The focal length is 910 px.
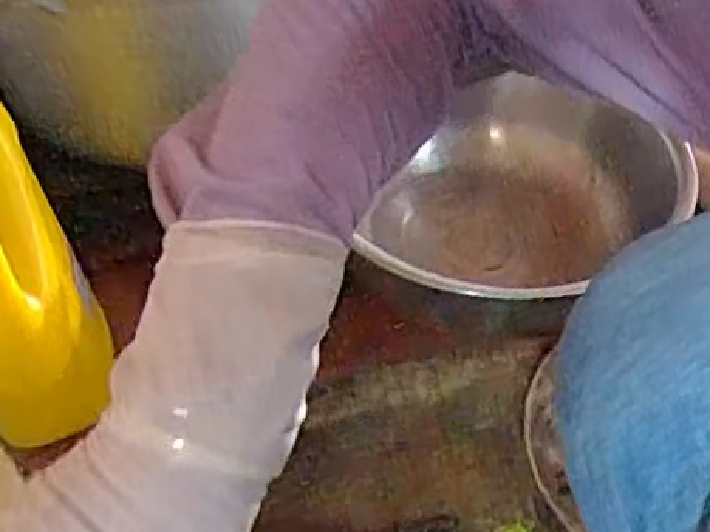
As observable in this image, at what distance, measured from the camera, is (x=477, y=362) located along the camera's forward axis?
82.6 cm

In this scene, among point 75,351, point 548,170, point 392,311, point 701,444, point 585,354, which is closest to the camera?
point 701,444

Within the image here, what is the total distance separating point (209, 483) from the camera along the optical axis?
0.302 meters

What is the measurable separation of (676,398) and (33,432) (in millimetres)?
613

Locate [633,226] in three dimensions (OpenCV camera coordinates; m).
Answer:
(0.258, -0.036, 0.815)

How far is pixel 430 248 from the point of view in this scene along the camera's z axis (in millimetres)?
864

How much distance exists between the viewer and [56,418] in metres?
0.765

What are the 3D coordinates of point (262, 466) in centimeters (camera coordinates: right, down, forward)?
(-3.0, 6.7, 31.2)

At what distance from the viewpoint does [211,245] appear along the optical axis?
30.9 centimetres

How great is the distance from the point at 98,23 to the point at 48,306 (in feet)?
0.803

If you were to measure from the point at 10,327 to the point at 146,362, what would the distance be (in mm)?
440

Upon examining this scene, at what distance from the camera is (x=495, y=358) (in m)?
0.824

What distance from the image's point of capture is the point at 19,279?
69.9 centimetres

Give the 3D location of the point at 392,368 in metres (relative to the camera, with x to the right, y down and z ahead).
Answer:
(0.035, 0.093, 0.823)

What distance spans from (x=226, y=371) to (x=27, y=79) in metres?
0.653

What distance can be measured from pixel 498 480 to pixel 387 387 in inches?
5.05

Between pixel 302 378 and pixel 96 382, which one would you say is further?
pixel 96 382

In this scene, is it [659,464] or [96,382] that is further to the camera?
[96,382]

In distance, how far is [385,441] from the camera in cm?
80.9

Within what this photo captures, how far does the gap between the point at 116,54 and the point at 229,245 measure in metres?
0.578

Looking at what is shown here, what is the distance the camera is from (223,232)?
309 millimetres

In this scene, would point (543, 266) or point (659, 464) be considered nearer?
point (659, 464)

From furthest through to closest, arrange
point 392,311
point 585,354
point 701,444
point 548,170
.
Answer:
point 548,170, point 392,311, point 585,354, point 701,444
